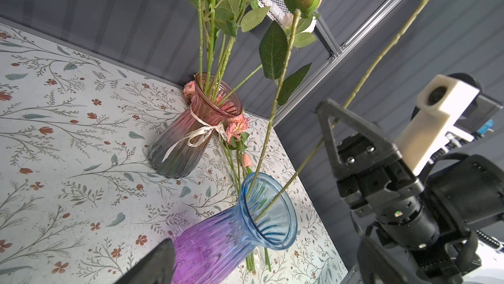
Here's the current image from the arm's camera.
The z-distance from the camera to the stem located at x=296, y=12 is twenty centimetres.
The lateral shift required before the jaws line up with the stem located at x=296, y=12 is three centimetres to the right.
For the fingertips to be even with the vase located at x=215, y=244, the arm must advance eleven centimetres.
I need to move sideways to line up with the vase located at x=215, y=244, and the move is seven centimetres to the left.
